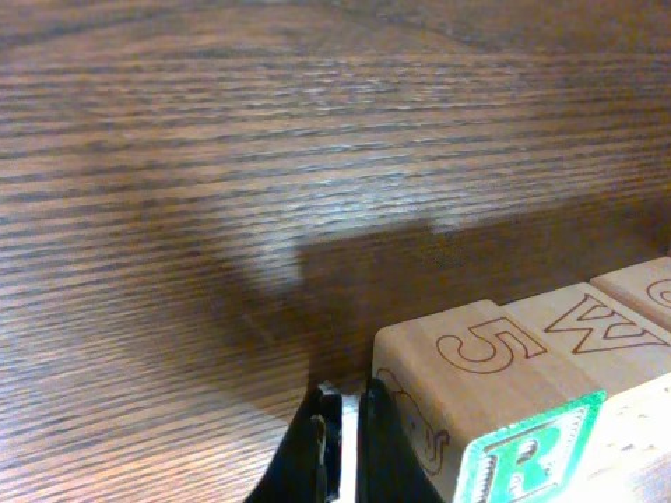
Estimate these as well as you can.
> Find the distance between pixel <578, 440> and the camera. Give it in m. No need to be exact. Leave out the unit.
0.08
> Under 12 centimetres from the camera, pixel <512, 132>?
Yes
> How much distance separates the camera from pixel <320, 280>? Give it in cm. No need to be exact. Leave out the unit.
8
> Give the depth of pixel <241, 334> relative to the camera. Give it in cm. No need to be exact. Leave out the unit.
8
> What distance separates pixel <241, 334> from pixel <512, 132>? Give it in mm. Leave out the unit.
63
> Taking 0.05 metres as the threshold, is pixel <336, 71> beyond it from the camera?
Yes
